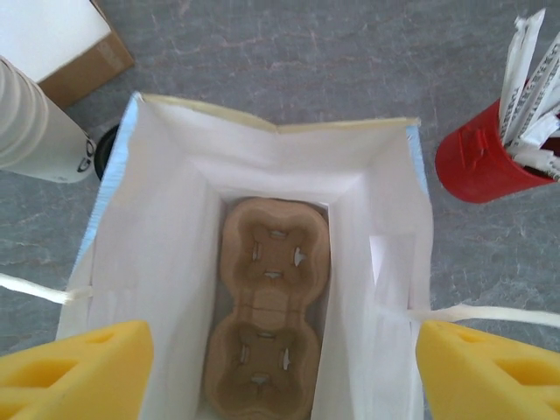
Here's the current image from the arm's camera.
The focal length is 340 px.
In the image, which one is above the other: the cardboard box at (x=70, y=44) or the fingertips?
The cardboard box at (x=70, y=44).

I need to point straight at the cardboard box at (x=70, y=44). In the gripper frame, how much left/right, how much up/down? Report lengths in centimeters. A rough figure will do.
Left by 25 cm, then up by 7 cm.

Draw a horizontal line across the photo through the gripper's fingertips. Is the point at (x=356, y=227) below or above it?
Above.

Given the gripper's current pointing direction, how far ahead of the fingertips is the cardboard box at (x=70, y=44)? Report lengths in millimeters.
363 mm.

